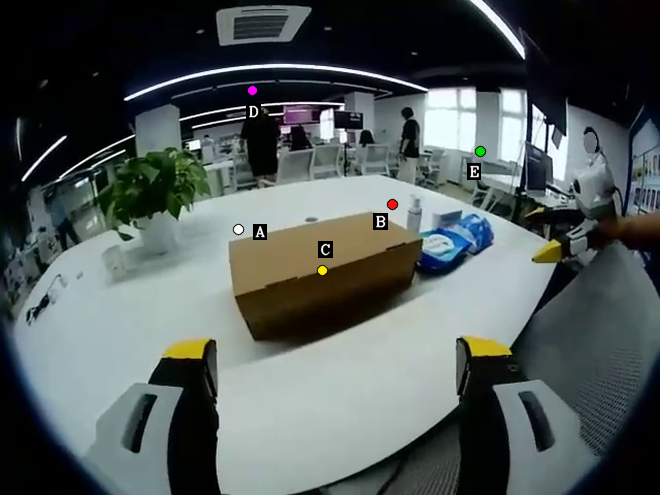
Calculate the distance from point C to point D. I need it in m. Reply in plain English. Close to 6.432 m.
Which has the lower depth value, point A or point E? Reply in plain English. Going with point A.
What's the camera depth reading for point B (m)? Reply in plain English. The camera is 0.799 m from point B.
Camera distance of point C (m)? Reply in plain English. About 0.269 m.
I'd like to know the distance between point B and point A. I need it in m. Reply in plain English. roughly 0.551 m
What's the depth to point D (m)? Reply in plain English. About 4.495 m from the camera.
